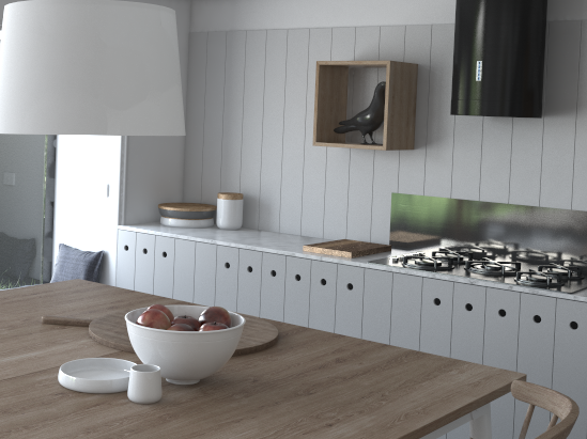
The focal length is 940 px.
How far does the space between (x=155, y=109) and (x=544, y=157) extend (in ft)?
9.93

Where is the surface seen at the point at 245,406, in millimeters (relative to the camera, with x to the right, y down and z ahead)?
(-116, 448, 2313)

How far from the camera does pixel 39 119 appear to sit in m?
1.94

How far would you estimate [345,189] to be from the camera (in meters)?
5.30

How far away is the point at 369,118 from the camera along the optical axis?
4.94 m

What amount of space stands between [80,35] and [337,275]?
115 inches

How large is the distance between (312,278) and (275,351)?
1942 mm

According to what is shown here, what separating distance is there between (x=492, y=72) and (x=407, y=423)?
2.44 m

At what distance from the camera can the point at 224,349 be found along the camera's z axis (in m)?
2.40

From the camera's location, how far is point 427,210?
502cm

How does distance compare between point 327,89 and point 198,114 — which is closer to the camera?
point 327,89

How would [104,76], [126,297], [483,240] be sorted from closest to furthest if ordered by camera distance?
[104,76], [126,297], [483,240]

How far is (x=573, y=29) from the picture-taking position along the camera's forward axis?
4.52 meters

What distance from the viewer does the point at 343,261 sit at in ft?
15.3

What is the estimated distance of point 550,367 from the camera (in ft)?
13.5

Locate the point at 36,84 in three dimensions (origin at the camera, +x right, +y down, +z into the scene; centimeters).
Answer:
(-54, -28, 195)

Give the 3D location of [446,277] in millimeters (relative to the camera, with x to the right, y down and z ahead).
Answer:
(683, 255, 4361)

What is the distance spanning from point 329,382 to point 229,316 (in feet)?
1.04

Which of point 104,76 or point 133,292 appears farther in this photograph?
point 133,292

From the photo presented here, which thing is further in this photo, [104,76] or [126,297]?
[126,297]

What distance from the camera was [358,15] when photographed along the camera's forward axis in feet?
17.0

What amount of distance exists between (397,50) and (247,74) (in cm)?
101

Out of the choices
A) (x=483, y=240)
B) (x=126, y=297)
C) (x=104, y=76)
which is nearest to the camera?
(x=104, y=76)
